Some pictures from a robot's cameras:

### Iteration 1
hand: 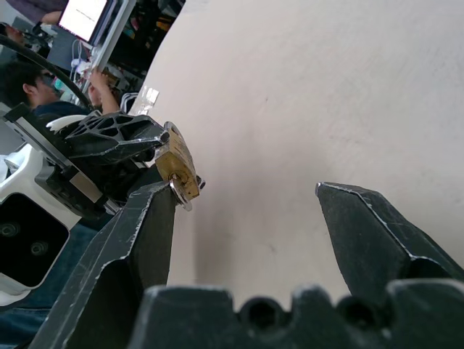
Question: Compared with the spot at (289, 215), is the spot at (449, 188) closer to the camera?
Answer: Yes.

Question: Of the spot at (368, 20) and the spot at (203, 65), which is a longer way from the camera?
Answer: The spot at (203, 65).

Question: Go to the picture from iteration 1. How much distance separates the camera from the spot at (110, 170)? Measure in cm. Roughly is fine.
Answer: 16 cm.

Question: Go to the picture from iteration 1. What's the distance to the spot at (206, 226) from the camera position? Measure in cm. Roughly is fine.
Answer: 24 cm.


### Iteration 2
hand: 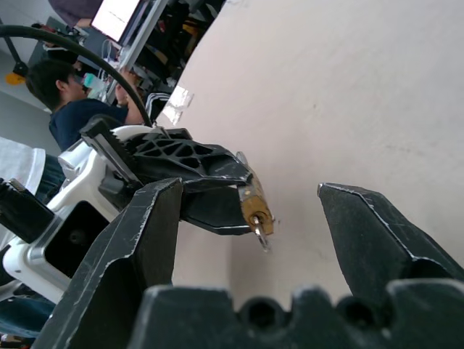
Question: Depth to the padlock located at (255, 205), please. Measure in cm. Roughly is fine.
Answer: 11 cm.

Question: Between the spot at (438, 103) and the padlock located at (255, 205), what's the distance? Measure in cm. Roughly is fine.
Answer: 13 cm.


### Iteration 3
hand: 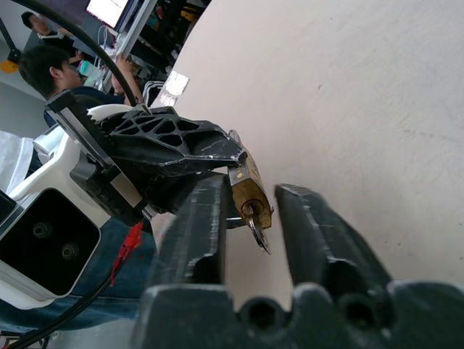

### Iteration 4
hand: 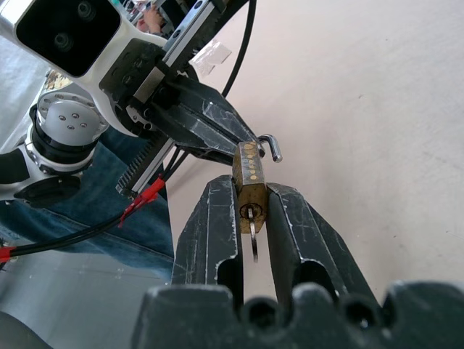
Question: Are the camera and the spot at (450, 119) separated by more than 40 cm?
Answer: No.

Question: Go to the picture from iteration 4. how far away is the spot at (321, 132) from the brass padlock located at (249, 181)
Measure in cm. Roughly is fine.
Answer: 18 cm.

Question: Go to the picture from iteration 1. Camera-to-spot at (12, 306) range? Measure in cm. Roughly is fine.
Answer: 15 cm.

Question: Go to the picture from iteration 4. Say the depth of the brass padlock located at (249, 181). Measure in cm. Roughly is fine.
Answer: 9 cm.

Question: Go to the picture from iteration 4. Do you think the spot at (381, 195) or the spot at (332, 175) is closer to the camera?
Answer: The spot at (381, 195).

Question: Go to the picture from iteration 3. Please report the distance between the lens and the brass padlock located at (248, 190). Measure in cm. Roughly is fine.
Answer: 10 cm.

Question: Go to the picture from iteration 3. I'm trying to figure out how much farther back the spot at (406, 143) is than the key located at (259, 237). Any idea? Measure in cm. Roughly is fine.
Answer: 5 cm.

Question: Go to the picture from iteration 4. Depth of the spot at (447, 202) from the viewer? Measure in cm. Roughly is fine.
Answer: 16 cm.

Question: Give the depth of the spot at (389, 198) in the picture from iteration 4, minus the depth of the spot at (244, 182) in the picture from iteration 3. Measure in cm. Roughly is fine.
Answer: 8 cm.

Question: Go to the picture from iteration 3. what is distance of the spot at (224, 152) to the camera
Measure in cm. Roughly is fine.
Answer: 11 cm.

